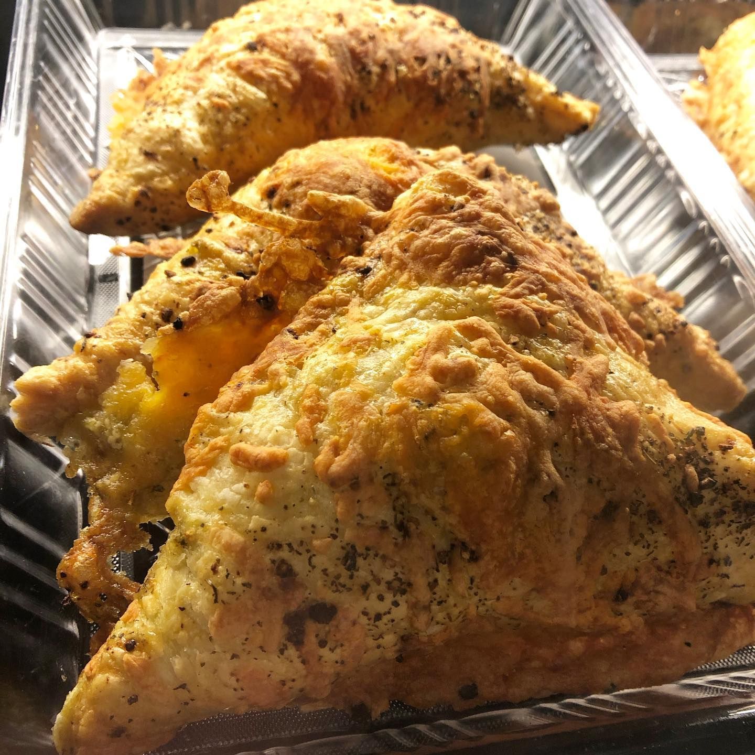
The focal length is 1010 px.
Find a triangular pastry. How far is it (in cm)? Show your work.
Location: (245, 312)
Edge pixels: (22, 429), (572, 233)
Apparent size = √((572 − 22)² + (429 − 233)²) = 584 px
Actual size ≈ 12.5 cm
Depth = focal length × actual size ÷ apparent size = 1010 × 12.5 ÷ 584 = 21.6 cm
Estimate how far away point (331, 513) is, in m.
0.181
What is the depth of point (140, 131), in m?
0.262
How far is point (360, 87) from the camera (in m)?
0.279
